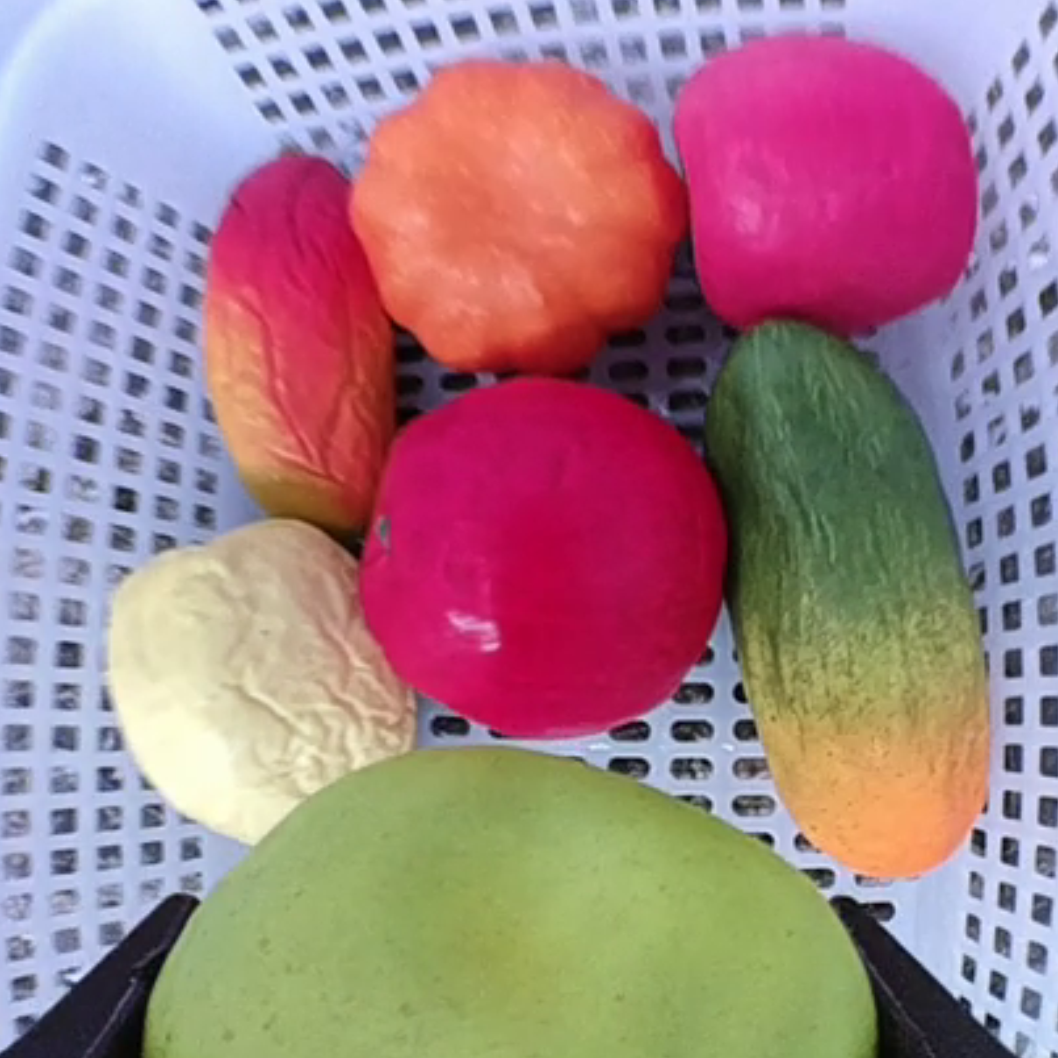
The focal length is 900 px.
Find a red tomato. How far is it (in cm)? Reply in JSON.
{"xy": [542, 578], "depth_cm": 16.4}
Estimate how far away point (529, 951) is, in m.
0.07
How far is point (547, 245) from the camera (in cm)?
19.2
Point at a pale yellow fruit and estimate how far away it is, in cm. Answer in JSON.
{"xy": [255, 689], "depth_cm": 17.7}
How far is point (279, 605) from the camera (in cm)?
18.6
